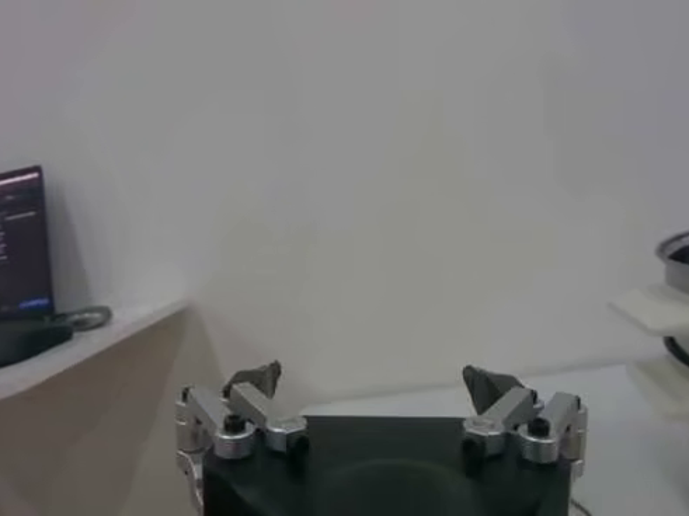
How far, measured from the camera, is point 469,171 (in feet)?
2.203

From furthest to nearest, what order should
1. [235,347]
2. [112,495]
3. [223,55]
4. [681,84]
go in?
[112,495], [235,347], [223,55], [681,84]

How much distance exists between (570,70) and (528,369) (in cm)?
43.2

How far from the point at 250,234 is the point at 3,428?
2.043ft

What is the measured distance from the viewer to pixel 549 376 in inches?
25.76

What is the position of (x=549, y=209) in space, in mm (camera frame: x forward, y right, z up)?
(657, 296, 70)

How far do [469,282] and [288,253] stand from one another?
284 millimetres

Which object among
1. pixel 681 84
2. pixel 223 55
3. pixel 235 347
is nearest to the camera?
pixel 681 84

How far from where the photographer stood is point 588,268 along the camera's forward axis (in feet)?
2.151

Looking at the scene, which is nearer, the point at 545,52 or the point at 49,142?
the point at 545,52

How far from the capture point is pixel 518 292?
2.219 feet

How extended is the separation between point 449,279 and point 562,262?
163 mm

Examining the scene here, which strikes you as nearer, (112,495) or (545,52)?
(545,52)

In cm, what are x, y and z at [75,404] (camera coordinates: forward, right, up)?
(84.2, -48.9, -26.6)

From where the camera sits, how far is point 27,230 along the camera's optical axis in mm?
763

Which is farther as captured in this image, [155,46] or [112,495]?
[112,495]

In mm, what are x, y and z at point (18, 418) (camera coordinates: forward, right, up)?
(867, -608, -300)

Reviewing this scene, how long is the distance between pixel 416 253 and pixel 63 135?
621 mm

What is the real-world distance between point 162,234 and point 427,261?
43.7cm

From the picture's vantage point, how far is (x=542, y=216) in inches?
25.97

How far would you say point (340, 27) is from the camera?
2.233ft

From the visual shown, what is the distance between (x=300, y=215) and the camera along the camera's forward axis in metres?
0.725

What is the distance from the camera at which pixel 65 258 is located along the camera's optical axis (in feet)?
2.659
